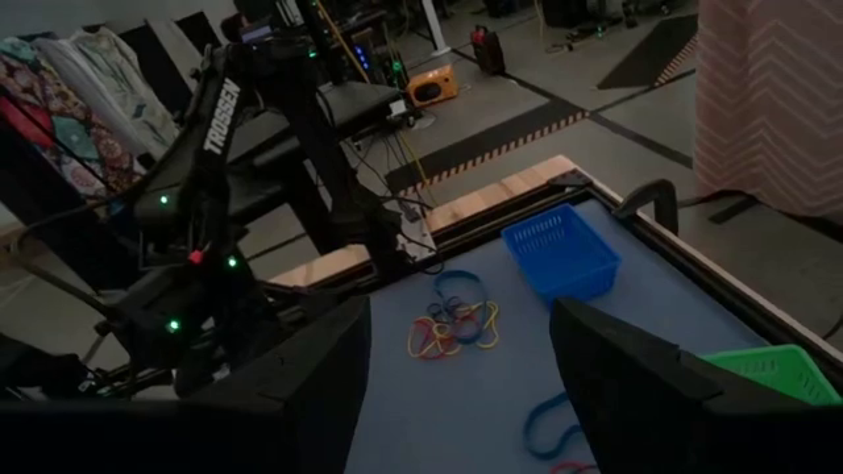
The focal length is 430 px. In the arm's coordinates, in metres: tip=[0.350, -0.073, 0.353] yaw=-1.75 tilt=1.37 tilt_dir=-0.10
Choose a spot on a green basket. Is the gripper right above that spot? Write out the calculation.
Green basket: at (780, 366)
Where the gripper would land: below the picture
Error right in the picture ≈ 0.208 m
Error up in the picture ≈ 0.177 m
Picture right, in the arm's axes = (cos(yaw), sin(yaw)) = (cos(-1.75), sin(-1.75)) = (-0.178, -0.984)
Picture up, in the arm's axes = (-sin(yaw), cos(yaw)) = (0.984, -0.178)
Move = error right × picture right + error up × picture up = 0.208 × (-0.178, -0.984) + 0.177 × (0.984, -0.178) = (0.137, -0.236) m
New position = tip + move = (0.350, -0.073) + (0.137, -0.236) = (0.487, -0.309) m
Distance to move = √(0.137² + (-0.236)²) = 0.273 m
Lined up (within 0.02 m)? 0.273 ≥ 0.02, so no
